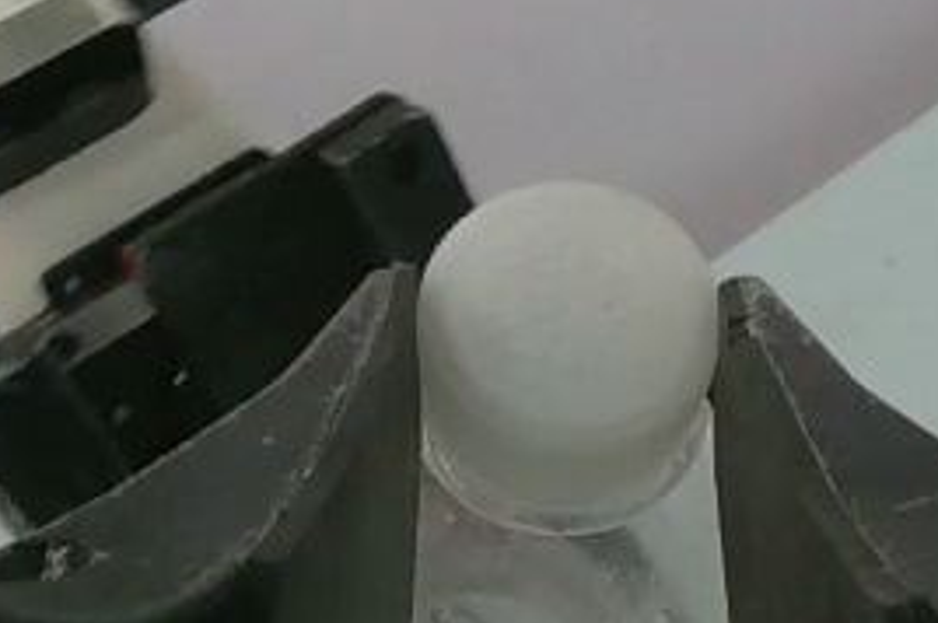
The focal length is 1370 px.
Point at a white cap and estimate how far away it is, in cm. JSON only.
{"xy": [565, 316], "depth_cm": 13.9}
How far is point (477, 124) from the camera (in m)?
0.879
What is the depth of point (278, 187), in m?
0.262
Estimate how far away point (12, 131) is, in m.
0.240
